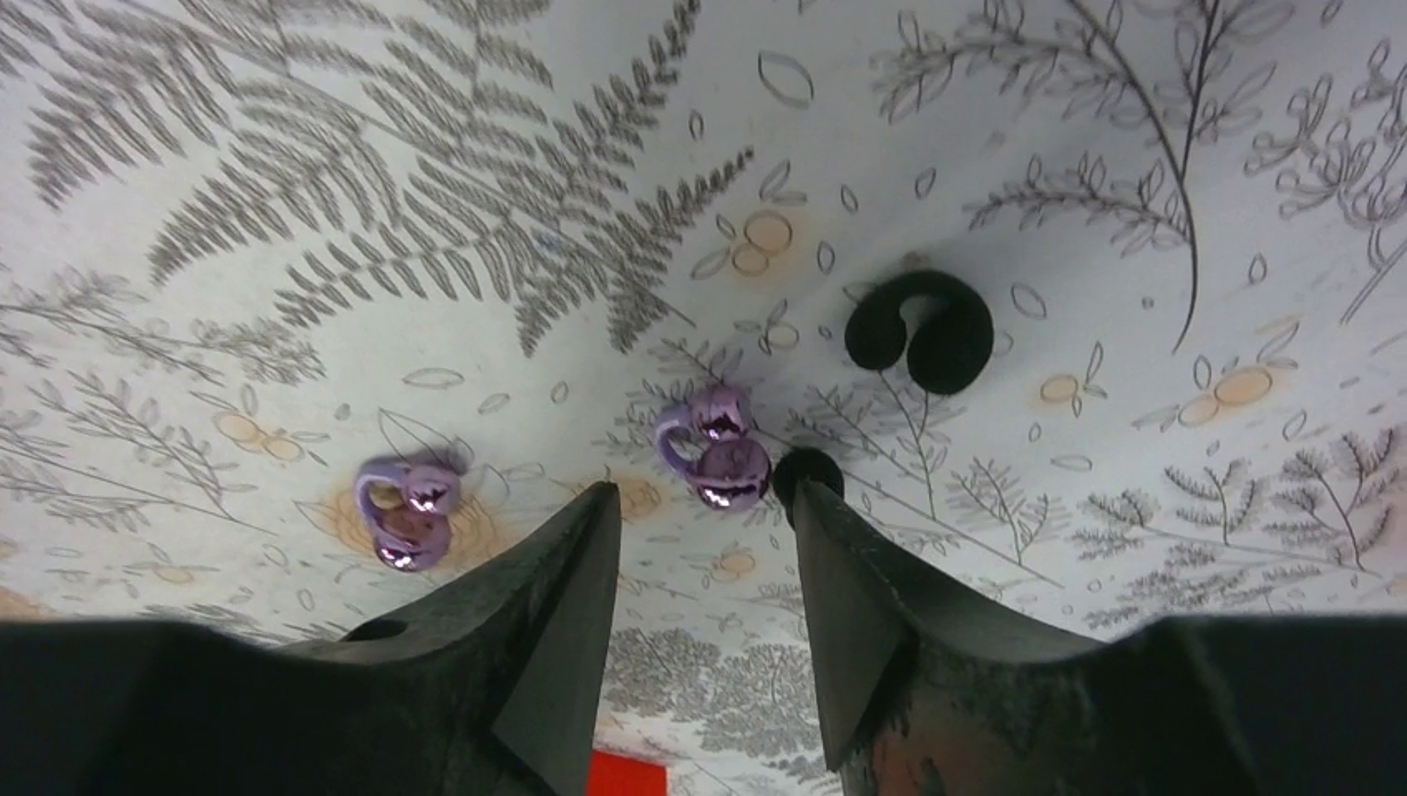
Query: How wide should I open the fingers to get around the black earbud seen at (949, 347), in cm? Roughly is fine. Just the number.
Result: 2
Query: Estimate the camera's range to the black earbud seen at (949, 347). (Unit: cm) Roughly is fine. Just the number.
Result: 13
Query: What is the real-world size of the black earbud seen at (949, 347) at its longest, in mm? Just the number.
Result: 26
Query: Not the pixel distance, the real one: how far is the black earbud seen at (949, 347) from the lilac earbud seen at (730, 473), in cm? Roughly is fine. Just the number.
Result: 6
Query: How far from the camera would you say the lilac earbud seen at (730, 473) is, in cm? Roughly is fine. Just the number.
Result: 16
